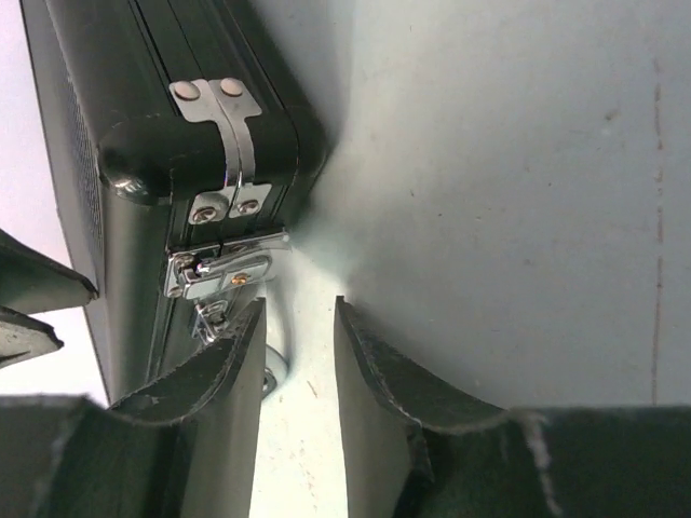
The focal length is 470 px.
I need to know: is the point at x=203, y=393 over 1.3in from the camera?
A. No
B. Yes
B
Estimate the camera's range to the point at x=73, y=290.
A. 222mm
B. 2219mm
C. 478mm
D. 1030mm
A
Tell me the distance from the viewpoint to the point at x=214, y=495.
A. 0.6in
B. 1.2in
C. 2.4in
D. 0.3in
C
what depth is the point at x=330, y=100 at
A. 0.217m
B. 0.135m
B
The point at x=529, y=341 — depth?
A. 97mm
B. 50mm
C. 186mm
A
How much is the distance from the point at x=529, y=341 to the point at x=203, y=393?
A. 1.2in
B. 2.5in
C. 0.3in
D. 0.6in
B
